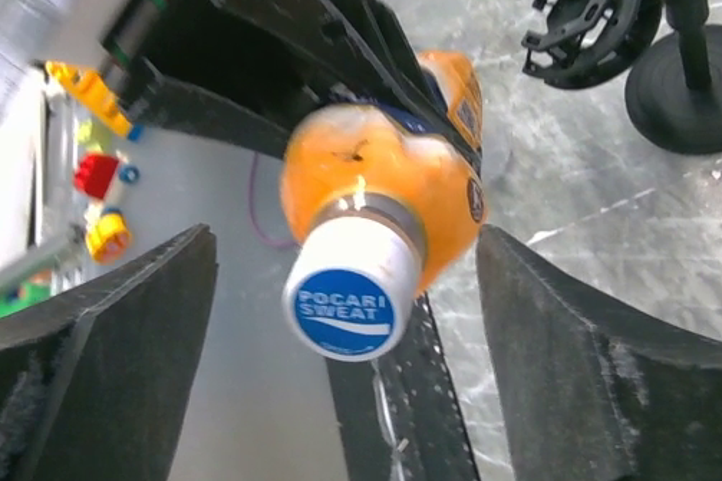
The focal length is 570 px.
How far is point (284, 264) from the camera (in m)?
0.613
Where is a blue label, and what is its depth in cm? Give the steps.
Position in the image: (342, 310)
Opposite edges: (309, 279), (377, 347)
Span in the image = √((377 - 309)² + (347 - 279)²) = 96 px
Physical span ≈ 2.3 cm
Distance = focal length · physical span / span in the image = 570 · 2.3 / 96 = 13.7 cm
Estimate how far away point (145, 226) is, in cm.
76.9
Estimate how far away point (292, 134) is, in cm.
20.7
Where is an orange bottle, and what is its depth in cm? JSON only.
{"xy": [382, 200], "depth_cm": 14.8}
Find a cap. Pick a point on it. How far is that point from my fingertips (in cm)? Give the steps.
Where the fingertips would meet: at (346, 235), depth ≈ 14.9 cm
Cap: at (353, 279), depth ≈ 12.6 cm
Forward = object depth - fingertip depth = 12.6 - 14.9 = -2.3 cm
Right of the fingertips ≈ 0.2 cm
Down from the fingertips ≈ 0.7 cm
Distance = √(forward² + right² + down²) = √((-2.3)² + 0.2² + 0.7²) = 2.4 cm
